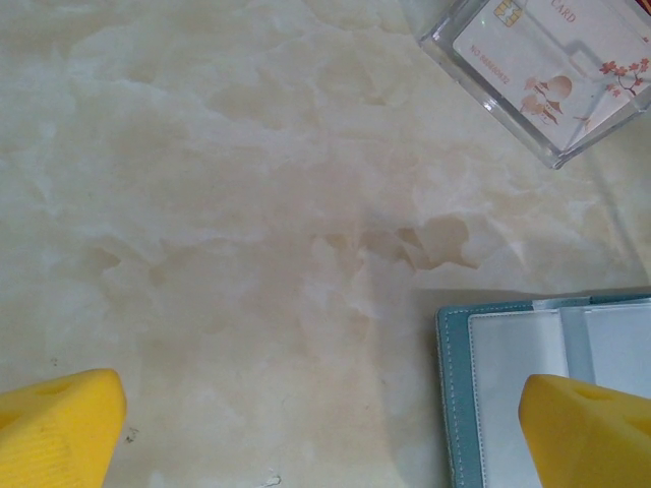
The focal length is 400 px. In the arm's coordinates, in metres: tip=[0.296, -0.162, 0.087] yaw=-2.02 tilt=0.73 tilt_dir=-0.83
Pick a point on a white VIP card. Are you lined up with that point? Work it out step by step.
White VIP card: pixel (566, 60)
Going straight down, the gripper lands at: (263, 367)
Error right in the picture ≈ 0.141 m
Error up in the picture ≈ 0.149 m
Picture right, in the arm's axes = (cos(yaw), sin(yaw)) = (cos(-2.02), sin(-2.02)) = (-0.434, -0.901)
Picture up, in the arm's axes = (-sin(yaw), cos(yaw)) = (0.901, -0.434)
Move = error right × picture right + error up × picture up = 0.141 × (-0.434, -0.901) + 0.149 × (0.901, -0.434) = (0.073, -0.192) m
Target = tip + move = (0.296, -0.162) + (0.073, -0.192) = (0.369, -0.354) m
Length of the move = √(0.073² + (-0.192)²) = 0.205 m
Lined up (within 0.02 m)? 0.205 ≥ 0.02, so no
